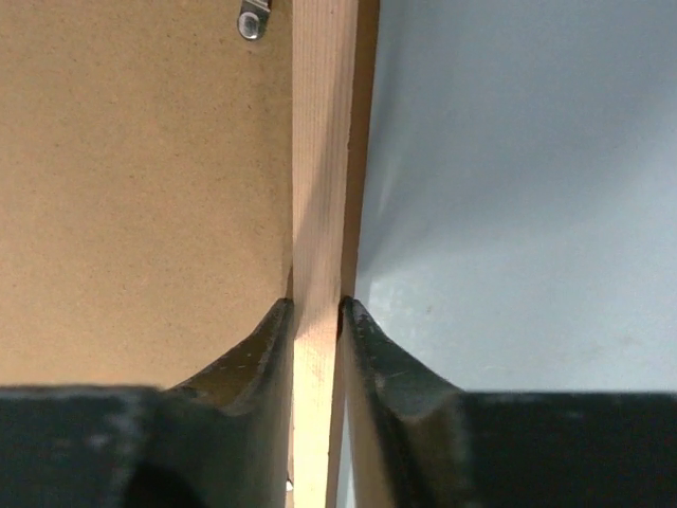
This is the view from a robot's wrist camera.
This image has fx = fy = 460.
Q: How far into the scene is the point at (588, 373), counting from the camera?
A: Roughly 14.7 cm from the viewpoint.
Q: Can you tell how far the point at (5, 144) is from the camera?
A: I'd estimate 16.2 cm.
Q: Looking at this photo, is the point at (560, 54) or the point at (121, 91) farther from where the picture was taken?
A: The point at (121, 91).
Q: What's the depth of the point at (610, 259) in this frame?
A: Maybe 12.7 cm.
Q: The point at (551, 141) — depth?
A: Estimated at 11.6 cm.
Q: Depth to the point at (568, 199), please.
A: I'd estimate 12.2 cm.
